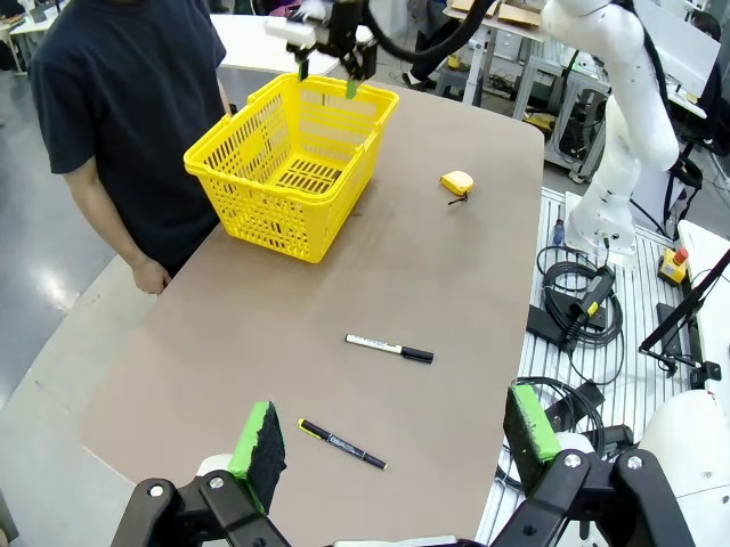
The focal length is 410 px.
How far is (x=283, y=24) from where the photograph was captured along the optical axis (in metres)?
0.499

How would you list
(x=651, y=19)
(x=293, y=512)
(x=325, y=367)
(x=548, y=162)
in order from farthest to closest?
(x=548, y=162) → (x=651, y=19) → (x=325, y=367) → (x=293, y=512)

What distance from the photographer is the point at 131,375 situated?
563mm

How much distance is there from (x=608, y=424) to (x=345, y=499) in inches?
22.16

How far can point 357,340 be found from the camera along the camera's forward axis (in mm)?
627

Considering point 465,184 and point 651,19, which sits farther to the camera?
point 651,19

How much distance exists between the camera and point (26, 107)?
2967 mm

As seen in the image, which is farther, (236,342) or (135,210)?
(135,210)

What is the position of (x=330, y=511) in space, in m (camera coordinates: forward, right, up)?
(0.471, -0.043, -0.300)

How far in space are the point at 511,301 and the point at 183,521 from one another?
0.681 meters

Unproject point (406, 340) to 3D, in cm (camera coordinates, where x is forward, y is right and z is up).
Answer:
(63.4, 6.7, -9.8)

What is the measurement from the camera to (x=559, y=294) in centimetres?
87.8

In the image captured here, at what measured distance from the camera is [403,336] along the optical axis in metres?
0.638

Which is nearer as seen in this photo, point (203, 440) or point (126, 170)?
point (203, 440)

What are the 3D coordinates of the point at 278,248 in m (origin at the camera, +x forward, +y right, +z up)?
(0.699, -0.145, 0.049)

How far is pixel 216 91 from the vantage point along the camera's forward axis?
0.808 meters

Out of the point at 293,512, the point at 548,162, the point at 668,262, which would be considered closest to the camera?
the point at 293,512

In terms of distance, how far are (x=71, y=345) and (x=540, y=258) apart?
6.141 feet

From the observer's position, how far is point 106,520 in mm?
1084

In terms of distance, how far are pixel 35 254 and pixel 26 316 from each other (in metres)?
0.445

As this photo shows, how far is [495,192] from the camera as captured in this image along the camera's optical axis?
2.870 ft

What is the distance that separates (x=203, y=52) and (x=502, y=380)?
0.815 meters

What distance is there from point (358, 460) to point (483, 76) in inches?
106.41
